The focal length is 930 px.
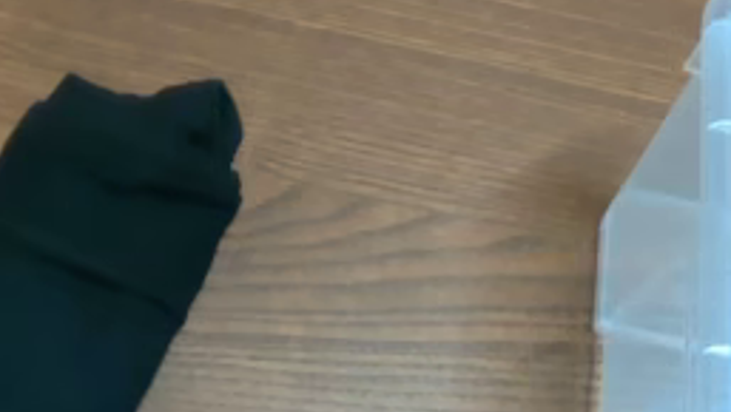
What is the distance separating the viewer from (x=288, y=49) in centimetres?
45.9

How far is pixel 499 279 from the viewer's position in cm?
41.8

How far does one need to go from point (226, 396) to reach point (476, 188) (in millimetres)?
155

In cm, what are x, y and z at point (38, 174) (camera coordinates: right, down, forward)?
(-12.4, -1.1, 35.2)

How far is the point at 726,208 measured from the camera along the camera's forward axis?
0.291m

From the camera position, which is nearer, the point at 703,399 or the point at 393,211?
the point at 703,399

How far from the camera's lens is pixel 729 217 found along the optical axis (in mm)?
290

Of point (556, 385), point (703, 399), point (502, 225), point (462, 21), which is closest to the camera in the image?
point (703, 399)

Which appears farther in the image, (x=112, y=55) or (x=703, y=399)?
(x=112, y=55)

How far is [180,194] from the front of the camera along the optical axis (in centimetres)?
36.9

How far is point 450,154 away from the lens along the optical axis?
17.58 inches

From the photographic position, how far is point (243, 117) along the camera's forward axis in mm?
435

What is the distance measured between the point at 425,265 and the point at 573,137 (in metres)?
0.108

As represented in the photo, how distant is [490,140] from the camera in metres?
0.455

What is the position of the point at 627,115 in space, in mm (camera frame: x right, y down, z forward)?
(132, -45, 478)

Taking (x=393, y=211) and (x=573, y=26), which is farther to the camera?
(x=573, y=26)

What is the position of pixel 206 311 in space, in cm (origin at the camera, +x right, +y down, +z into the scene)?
(-6.7, 4.5, 38.6)

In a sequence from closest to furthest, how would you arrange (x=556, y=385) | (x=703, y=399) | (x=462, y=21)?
1. (x=703, y=399)
2. (x=556, y=385)
3. (x=462, y=21)

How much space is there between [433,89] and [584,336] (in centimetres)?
14.2

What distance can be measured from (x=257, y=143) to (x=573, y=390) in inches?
7.10

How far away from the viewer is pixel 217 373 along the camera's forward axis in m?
0.373

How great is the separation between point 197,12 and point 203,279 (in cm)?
14.6

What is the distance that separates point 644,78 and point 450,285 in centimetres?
16.7
